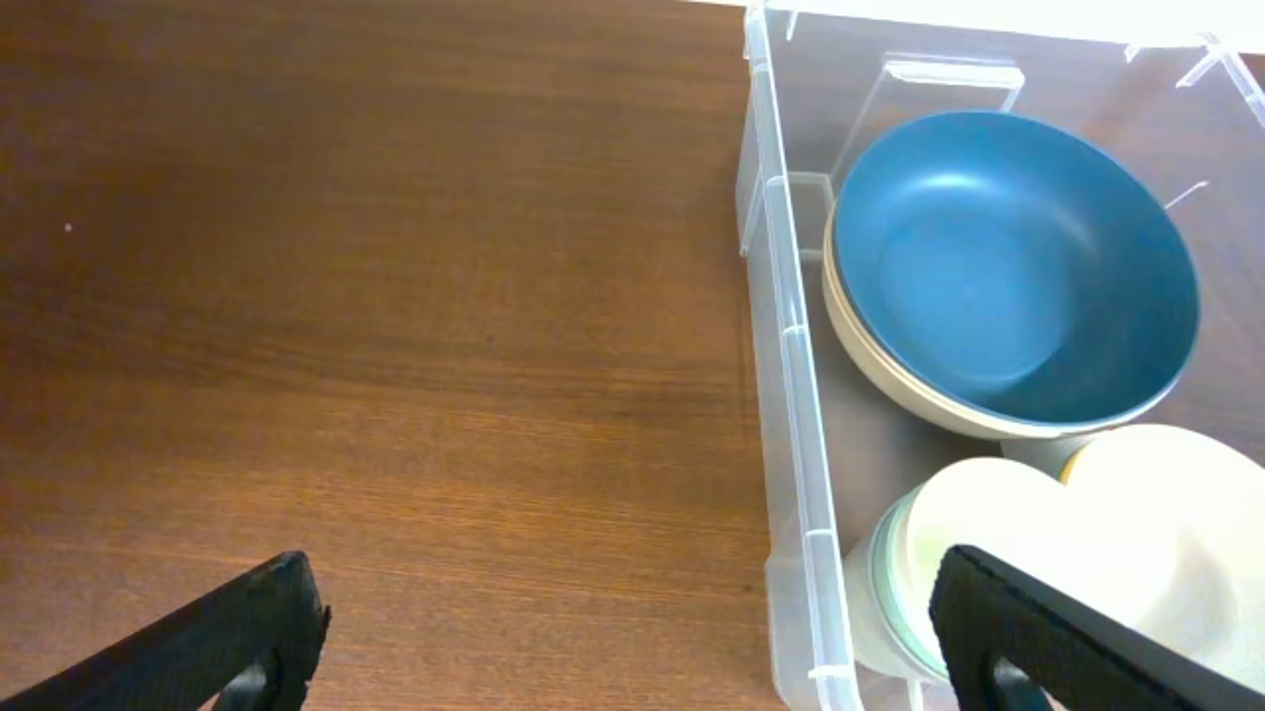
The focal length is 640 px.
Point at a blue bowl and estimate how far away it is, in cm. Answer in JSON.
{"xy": [1016, 269], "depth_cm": 40.6}
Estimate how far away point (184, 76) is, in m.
0.498
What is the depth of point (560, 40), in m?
0.546
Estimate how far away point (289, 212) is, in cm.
43.7
